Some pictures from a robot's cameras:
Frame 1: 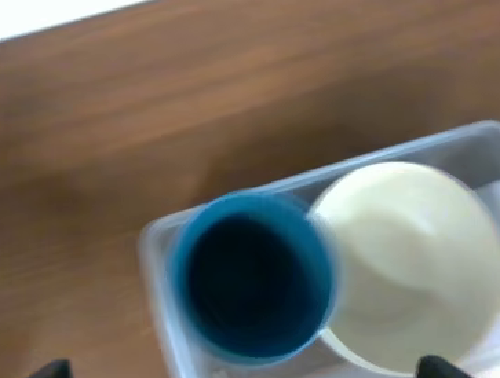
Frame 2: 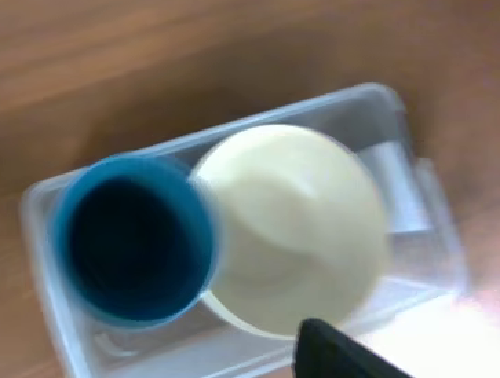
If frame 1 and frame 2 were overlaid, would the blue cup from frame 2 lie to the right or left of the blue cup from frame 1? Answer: Left
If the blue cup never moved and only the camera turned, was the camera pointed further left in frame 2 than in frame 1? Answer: No
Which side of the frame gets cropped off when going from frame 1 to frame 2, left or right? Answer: Left
